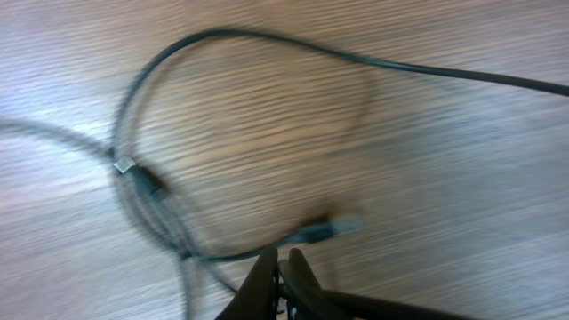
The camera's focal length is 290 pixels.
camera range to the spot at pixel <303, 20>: 0.149 m
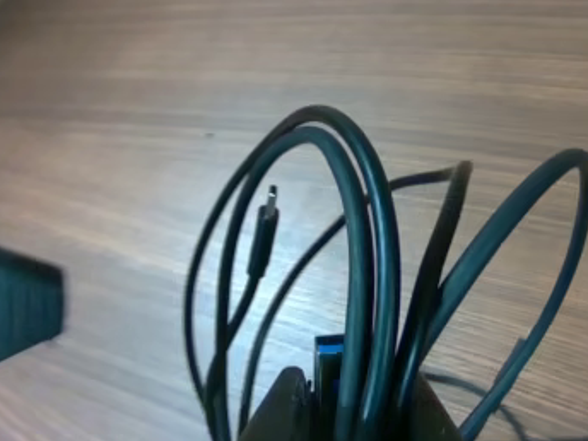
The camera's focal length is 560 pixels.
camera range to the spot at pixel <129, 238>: 0.480 m
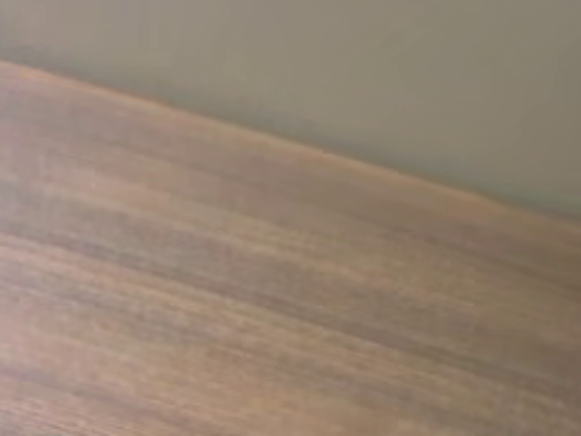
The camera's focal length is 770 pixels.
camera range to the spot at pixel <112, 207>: 0.516 m
